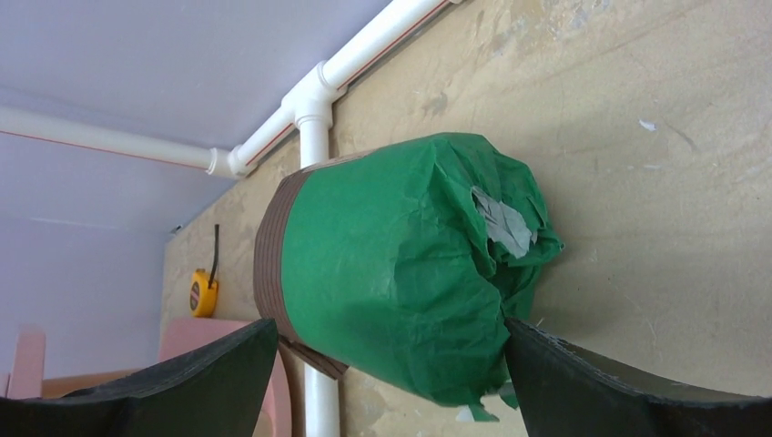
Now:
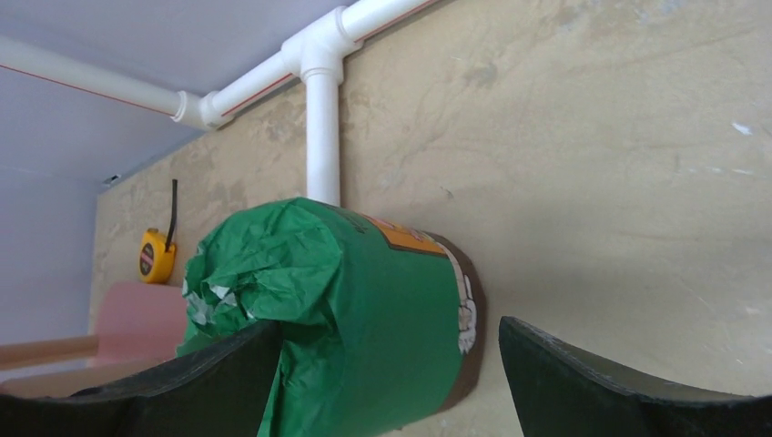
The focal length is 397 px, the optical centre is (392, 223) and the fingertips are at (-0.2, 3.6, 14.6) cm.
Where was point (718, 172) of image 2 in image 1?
[632, 169]
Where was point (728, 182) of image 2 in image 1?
[641, 178]
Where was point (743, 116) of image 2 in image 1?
[648, 114]
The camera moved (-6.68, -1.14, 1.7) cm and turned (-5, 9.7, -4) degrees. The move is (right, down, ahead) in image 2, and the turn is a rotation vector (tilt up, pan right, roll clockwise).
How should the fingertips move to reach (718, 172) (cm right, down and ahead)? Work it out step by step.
Match in image 1: (632, 169)
Lens distortion: small
Corrected for the turn = (632, 169) rotated by (5, -9.7, 4) degrees = (554, 153)
Parallax in x = 554 - 718 = -164 px
Pixels from centre = 554 - 392 = 162 px
Depth = (focal length * move right - pixels from centre * move ahead) / parallax = (397 * (-6.68) - 162 * 1.7) / (-164) = (-2651.96 - 275.4) / (-164) = -2927.36 / (-164) = 17.8 cm
Right of the camera ≈ 14.9 cm
Down from the camera ≈ -2.3 cm
Offset = (right, down, depth) - fingertips = (14.9, -2.3, 17.8) - (-0.2, 3.6, 14.6) = (15.1, -5.9, 3.2) cm
If I closed now, would that point be between the fingertips? no
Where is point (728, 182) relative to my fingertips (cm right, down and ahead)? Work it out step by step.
Match in image 1: (641, 178)
Lens distortion: small
Corrected for the turn = (641, 178) rotated by (5, -9.7, 4) degrees = (561, 162)
Parallax in x = 561 - 728 = -167 px
Pixels from centre = 561 - 392 = 169 px
Depth = (focal length * move right - pixels from centre * move ahead) / parallax = (397 * (-6.68) - 169 * 1.7) / (-167) = (-2651.96 - 287.3) / (-167) = -2939.26 / (-167) = 17.6 cm
Right of the camera ≈ 15.1 cm
Down from the camera ≈ -1.8 cm
Offset = (right, down, depth) - fingertips = (15.1, -1.8, 17.6) - (-0.2, 3.6, 14.6) = (15.3, -5.4, 3.0) cm
If I closed now, would that point be between the fingertips? no
